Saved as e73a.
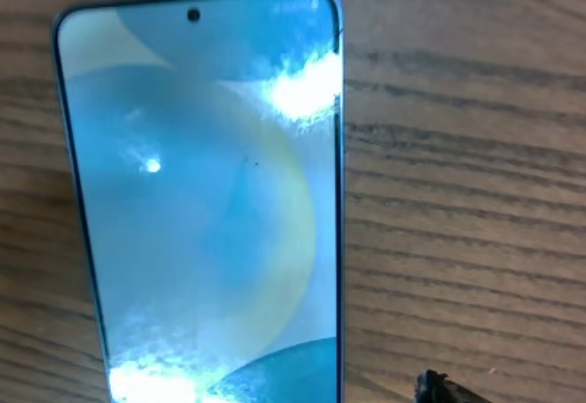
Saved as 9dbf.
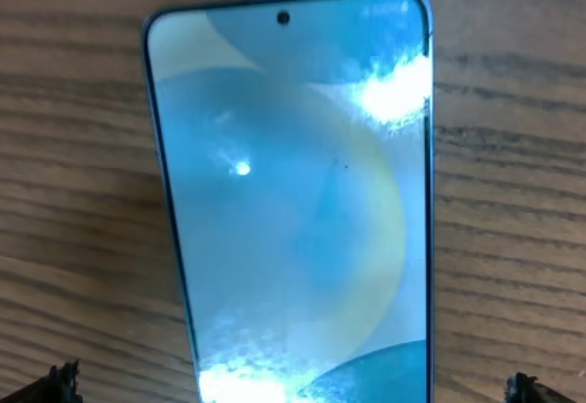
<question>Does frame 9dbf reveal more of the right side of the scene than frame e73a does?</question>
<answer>no</answer>
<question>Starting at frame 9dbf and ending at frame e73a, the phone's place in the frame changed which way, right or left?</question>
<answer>left</answer>
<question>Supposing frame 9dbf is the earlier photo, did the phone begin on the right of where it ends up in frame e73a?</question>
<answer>yes</answer>
